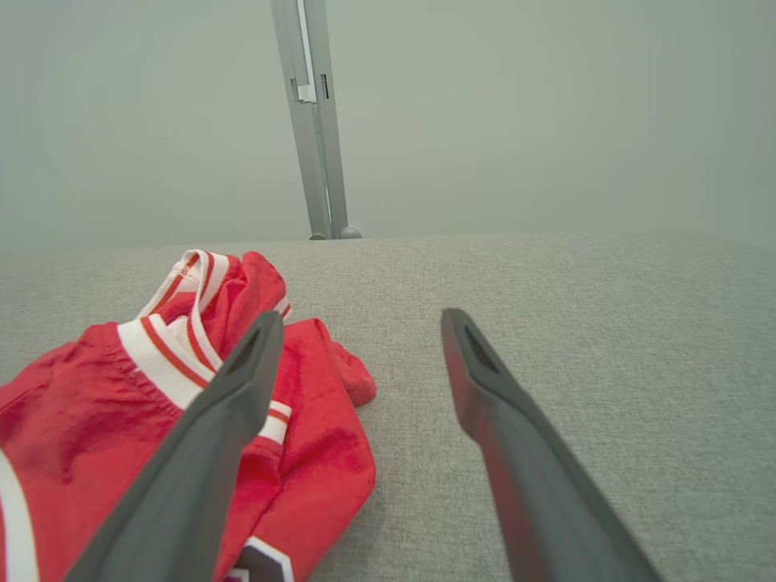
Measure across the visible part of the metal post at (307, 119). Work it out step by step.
Actual size ~ 7.8 cm
Edges: (291, 122), (337, 115)
Size in pixels = sqrt((337 - 291)**2 + (122 - 115)**2) = 47 px
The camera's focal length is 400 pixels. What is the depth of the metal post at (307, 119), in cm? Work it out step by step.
Depth = focal length * actual size / size in pixels = 400 * 7.8 / 47 = 66.4 cm
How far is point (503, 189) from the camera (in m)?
0.680
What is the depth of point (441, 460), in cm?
19.4
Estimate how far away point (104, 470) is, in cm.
14.6
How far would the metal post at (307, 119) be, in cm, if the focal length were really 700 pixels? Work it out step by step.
Depth = focal length * actual size / size in pixels = 700 * 7.8 / 47 = 116.2 cm
